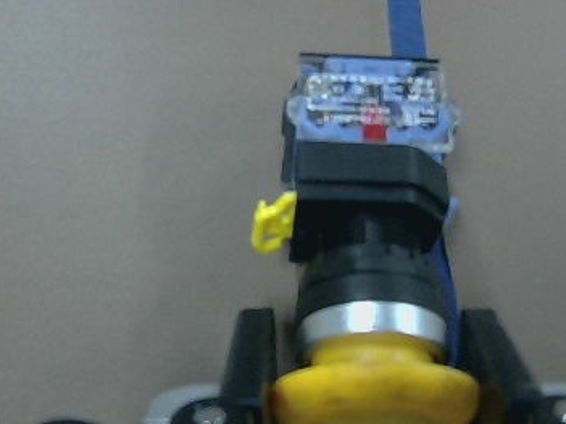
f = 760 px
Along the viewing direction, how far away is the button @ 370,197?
Looking through the camera, the button @ 370,197 is about 146 mm away.
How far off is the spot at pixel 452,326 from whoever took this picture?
The estimated depth of the spot at pixel 452,326 from the camera is 168 mm.
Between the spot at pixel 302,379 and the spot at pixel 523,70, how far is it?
Measured in 3D, the distance from the spot at pixel 523,70 to the spot at pixel 302,379 is 121 mm.
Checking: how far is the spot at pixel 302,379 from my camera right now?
As far as I can tell, the spot at pixel 302,379 is 130 mm from the camera.
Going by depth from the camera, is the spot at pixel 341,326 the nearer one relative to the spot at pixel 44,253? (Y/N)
Y
